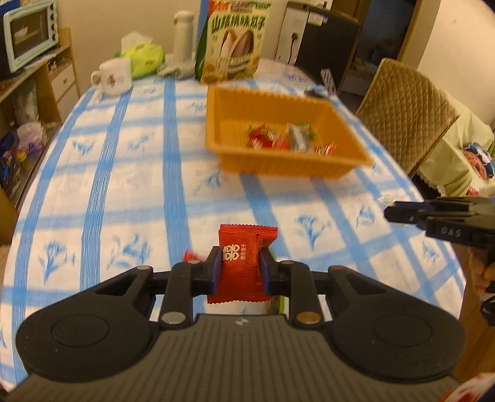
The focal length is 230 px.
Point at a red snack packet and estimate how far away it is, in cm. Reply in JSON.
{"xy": [244, 263], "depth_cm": 13.2}
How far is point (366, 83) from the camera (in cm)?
286.1
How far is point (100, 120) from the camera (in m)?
0.413
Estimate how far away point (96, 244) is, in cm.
24.6
